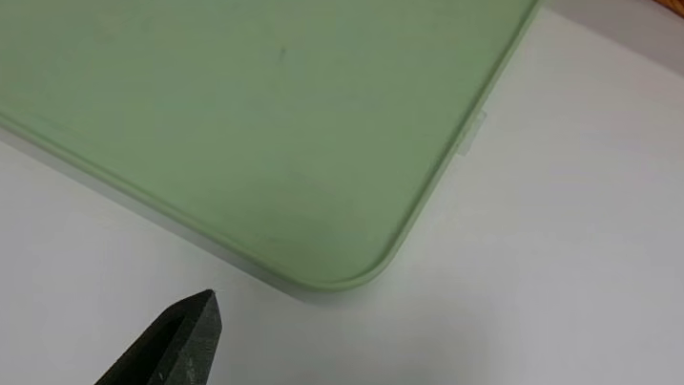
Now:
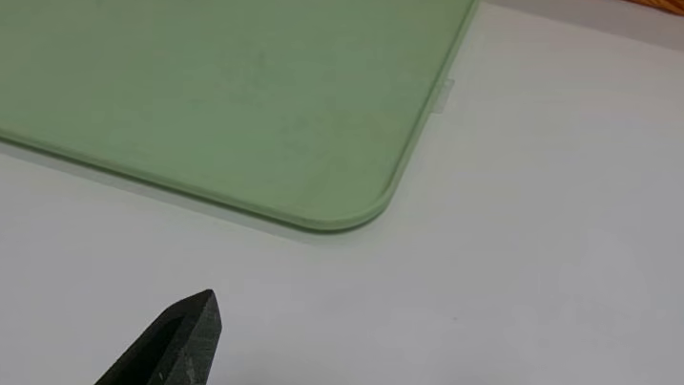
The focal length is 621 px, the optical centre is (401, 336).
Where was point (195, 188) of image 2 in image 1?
[193, 216]
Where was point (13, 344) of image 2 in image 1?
out of view
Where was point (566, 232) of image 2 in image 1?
[564, 324]
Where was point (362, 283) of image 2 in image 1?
[345, 353]
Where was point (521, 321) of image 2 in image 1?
out of view
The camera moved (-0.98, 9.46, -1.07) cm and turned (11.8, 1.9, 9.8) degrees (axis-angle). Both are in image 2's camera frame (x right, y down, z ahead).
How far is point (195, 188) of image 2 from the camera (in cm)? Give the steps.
Match in image 1: (193, 216)
Lens distortion: small
Corrected for the turn = (193, 216) rotated by (-11.8, -1.9, -9.8) degrees = (166, 383)
Shift in y = 383 - 188 = 195 px
Pixels from centre = 383 - 336 = 47 px
Depth = (focal length × move down - pixels from centre × move ahead) / shift = (621 × 9.46 - 47 × (-1.07)) / 195 = (5874.66 - (-50.29)) / 195 = 5924.95 / 195 = 30.4 cm
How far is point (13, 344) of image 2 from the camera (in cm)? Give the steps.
Match in image 1: out of view, so can't triangulate
Depth by eye ≈ 25.9 cm
